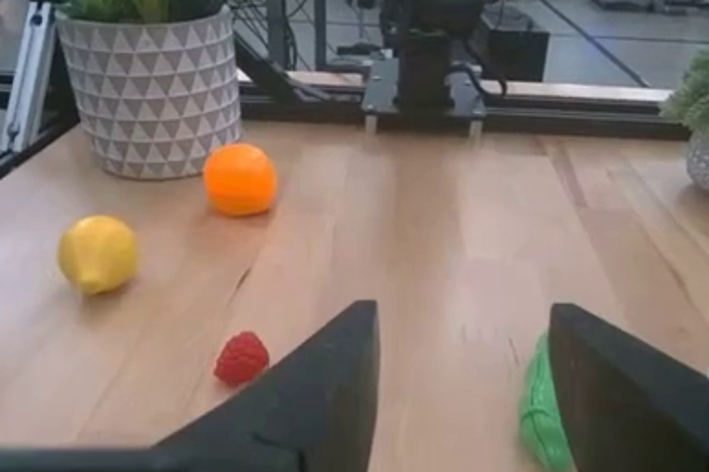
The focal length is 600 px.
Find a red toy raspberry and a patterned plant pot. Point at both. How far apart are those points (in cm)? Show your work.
Red toy raspberry: at (244, 359), depth: about 29.7 cm
Patterned plant pot: at (151, 72), depth: about 44.7 cm
Difference in the image plane: about 21.8 cm
Depth difference = 44.7 - 29.7 = 15.0 cm
Distance = sqrt(difference in the image plane^2 + depth difference^2) = sqrt(21.8^2 + 15.0^2) = 26.5 cm
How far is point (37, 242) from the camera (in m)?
0.404
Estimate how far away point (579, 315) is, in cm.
9.9
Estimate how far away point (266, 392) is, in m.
0.069
